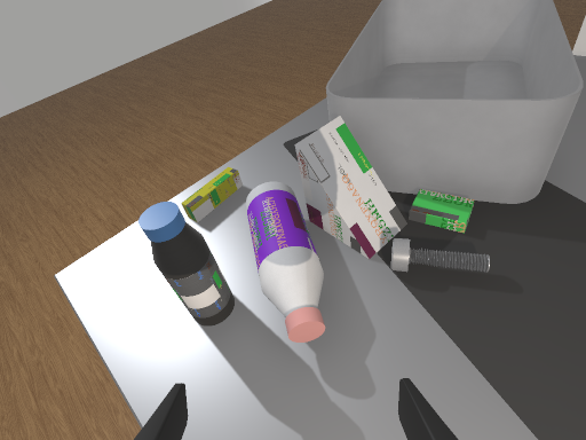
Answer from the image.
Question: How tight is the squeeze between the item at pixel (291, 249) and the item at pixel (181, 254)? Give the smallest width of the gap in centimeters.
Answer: Around 3.1 centimeters.

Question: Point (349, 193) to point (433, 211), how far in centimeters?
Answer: Around 9.0 centimeters.

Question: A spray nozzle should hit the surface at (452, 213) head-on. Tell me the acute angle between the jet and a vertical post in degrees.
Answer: Around 1 deg.

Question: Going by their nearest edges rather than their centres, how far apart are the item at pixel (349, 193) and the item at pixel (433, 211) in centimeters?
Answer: Around 0.5 centimeters.

